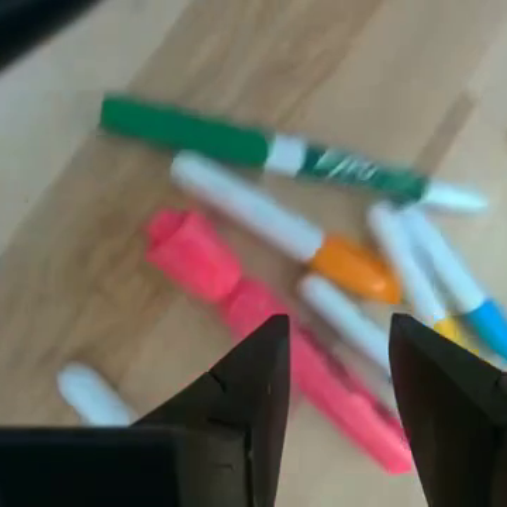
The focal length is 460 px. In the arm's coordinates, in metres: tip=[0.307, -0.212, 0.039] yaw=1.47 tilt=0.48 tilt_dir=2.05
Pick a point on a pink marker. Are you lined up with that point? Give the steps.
Pink marker: pixel (190, 254)
Where the gripper would land: (274, 302)
Offset right in the image ≈ -0.029 m
Offset up in the image ≈ 0.019 m
Image right, in the arm's axes = (cos(yaw), sin(yaw)) = (cos(1.47), sin(1.47)) = (0.101, 0.995)
Image up, in the arm's axes = (-sin(yaw), cos(yaw)) = (-0.995, 0.101)
Move = offset right × image right + offset up × image up = -0.029 × (0.101, 0.995) + 0.019 × (-0.995, 0.101) = (-0.022, -0.027) m
Goal = tip + move = (0.307, -0.212) + (-0.022, -0.027) = (0.285, -0.239) m
Distance to move = √((-0.022)² + (-0.027)²) = 0.035 m
Lined up (within 0.02 m)? 0.035 ≥ 0.02, so no
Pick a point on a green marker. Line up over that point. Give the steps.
Green marker: pixel (172, 127)
Where the gripper would land: (274, 302)
Offset right in the image ≈ -0.033 m
Offset up in the image ≈ 0.054 m
Image right, in the arm's axes = (cos(yaw), sin(yaw)) = (cos(1.47), sin(1.47)) = (0.101, 0.995)
Image up, in the arm's axes = (-sin(yaw), cos(yaw)) = (-0.995, 0.101)
Move = offset right × image right + offset up × image up = -0.033 × (0.101, 0.995) + 0.054 × (-0.995, 0.101) = (-0.057, -0.027) m
Goal = tip + move = (0.307, -0.212) + (-0.057, -0.027) = (0.250, -0.239) m
Distance to move = √((-0.057)² + (-0.027)²) = 0.063 m
Already lined up (within 0.02 m)? 0.063 ≥ 0.02, so no
